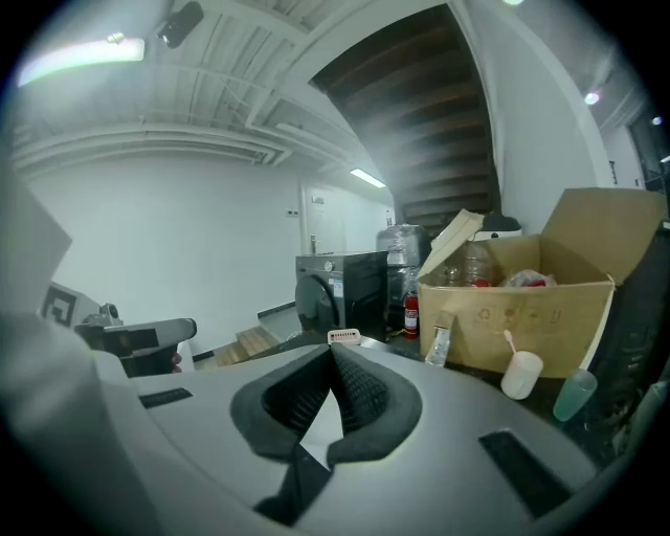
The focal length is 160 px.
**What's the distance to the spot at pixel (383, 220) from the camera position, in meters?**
4.561 m

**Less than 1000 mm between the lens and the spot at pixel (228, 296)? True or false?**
False

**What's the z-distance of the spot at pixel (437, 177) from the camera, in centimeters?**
148.3 cm

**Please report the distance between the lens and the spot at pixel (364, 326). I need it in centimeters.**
107.8 cm

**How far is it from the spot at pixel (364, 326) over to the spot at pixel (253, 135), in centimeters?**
225.3 cm

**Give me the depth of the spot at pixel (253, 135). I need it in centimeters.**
140.3 cm

